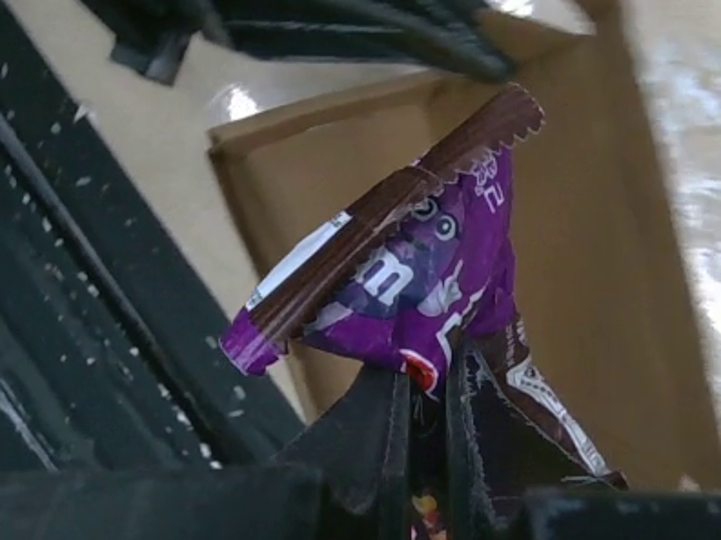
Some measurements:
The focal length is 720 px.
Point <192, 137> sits 30.9 centimetres from the camera.
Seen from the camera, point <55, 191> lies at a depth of 32.3 centimetres.
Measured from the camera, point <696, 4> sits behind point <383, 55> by 5.4 centimetres.
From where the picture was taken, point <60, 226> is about 32.4 centimetres away.
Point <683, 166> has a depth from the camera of 26.8 centimetres.
